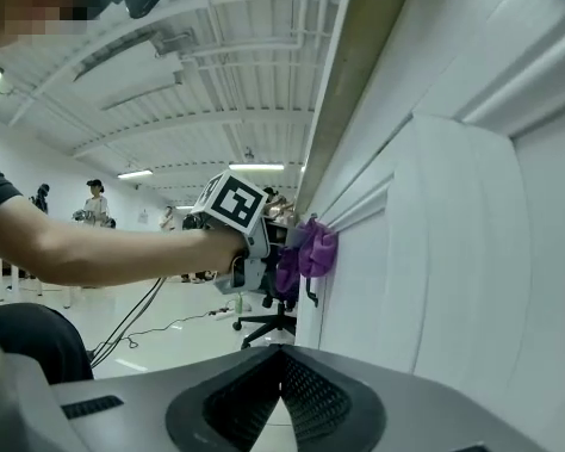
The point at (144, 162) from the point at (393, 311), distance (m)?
Looks like 5.717 meters.
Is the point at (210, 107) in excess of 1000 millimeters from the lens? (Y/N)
Y
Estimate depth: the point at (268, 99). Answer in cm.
Estimated at 256.4 centimeters.
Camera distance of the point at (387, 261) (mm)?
Roughly 118 millimeters from the viewpoint.
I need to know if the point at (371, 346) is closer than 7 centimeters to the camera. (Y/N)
N
